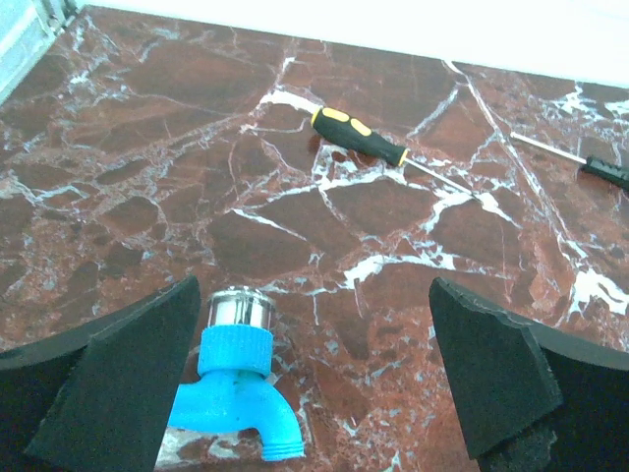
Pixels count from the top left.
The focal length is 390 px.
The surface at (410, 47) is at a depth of 46.1 centimetres.
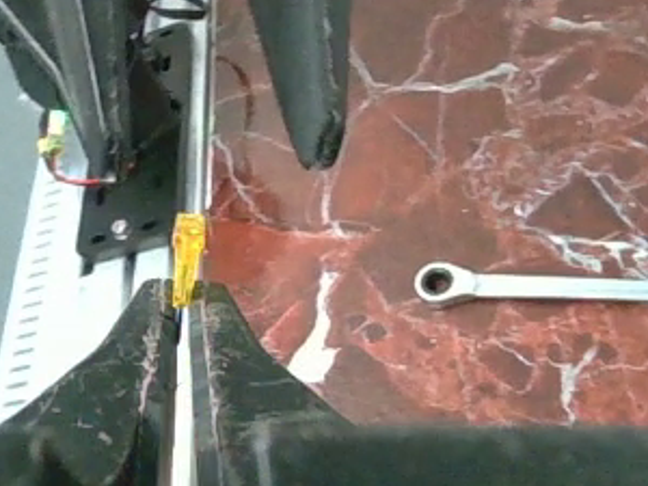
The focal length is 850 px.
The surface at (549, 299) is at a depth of 40.0 centimetres.
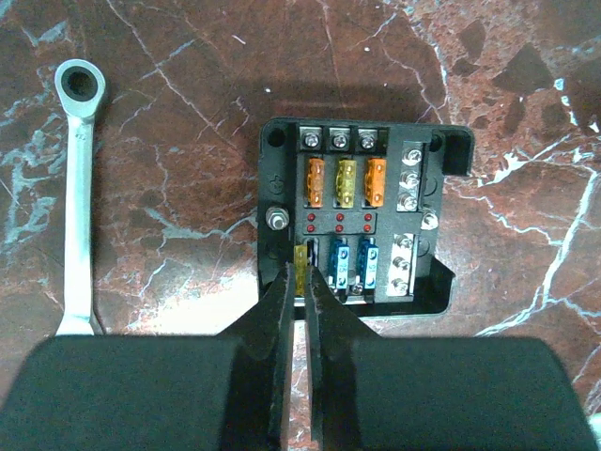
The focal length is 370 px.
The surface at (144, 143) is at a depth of 16.0 centimetres.
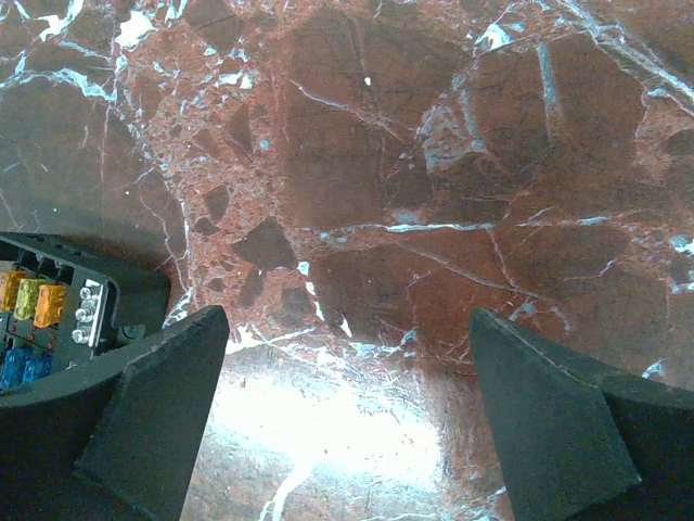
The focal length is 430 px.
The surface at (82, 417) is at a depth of 7.0 centimetres.
